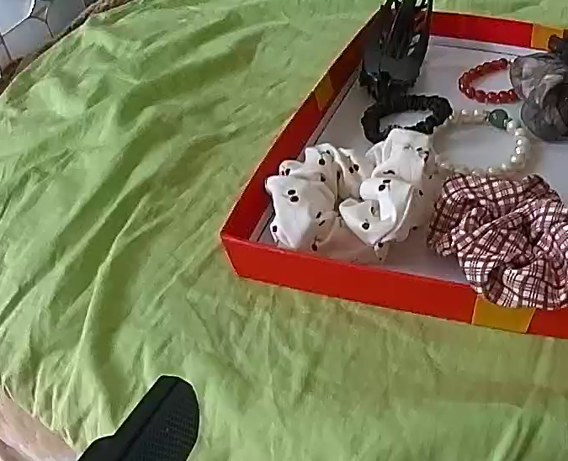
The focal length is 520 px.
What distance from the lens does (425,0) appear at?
0.355 meters

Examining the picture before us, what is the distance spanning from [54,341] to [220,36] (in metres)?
0.301

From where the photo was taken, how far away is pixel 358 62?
14.40 inches

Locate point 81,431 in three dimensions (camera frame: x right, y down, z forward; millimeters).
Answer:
(-107, 97, 233)

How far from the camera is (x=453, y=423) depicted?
0.171 m

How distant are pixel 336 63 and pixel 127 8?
0.335 metres

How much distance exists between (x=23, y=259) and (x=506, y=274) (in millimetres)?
281

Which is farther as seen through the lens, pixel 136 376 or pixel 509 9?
pixel 509 9

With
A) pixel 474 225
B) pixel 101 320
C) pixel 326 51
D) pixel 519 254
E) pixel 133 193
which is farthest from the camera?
pixel 326 51

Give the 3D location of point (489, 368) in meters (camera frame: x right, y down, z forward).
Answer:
(0.083, 0.058, 0.198)

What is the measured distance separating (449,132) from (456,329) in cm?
13.7

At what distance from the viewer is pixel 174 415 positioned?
0.103 m

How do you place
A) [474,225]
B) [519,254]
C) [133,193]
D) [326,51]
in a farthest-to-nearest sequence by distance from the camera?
1. [326,51]
2. [133,193]
3. [474,225]
4. [519,254]

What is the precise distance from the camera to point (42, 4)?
917 millimetres

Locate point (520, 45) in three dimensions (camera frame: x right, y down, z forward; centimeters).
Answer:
(17.9, -14.9, 35.7)

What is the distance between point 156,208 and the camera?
302 mm

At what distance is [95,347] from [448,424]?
17.1 cm

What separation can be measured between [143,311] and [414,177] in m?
0.150

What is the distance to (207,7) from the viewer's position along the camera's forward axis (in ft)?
1.730

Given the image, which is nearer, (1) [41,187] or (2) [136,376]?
(2) [136,376]

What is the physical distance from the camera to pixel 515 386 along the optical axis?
0.609 ft

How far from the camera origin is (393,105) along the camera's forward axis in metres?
0.323

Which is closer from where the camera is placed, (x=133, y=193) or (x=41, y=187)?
(x=133, y=193)
